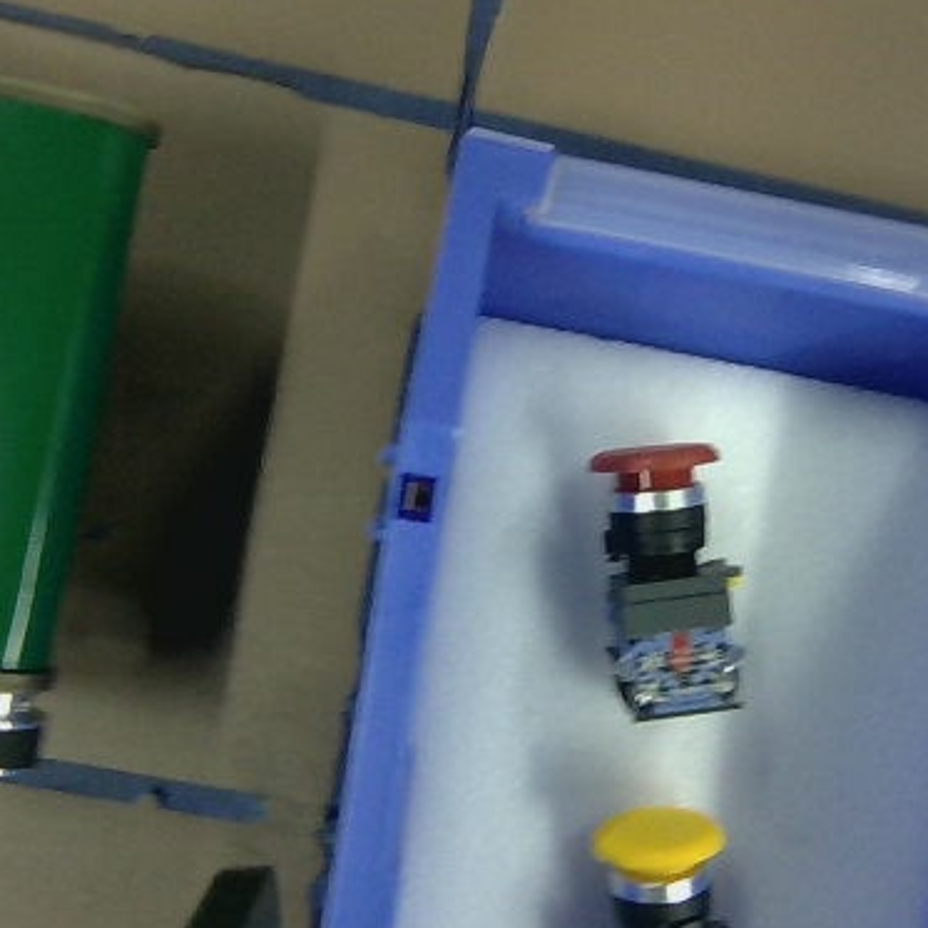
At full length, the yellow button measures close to 3.8cm.
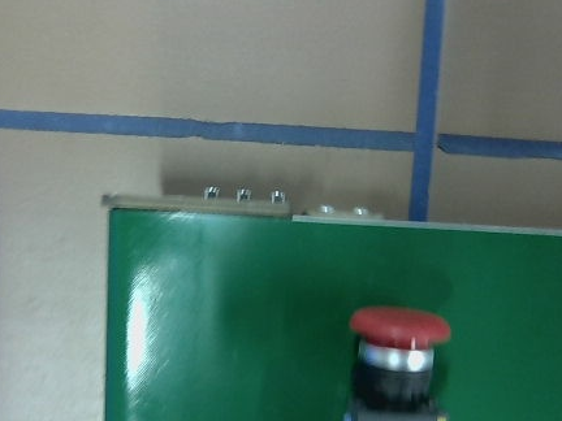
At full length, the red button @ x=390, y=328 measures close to 4.1cm.
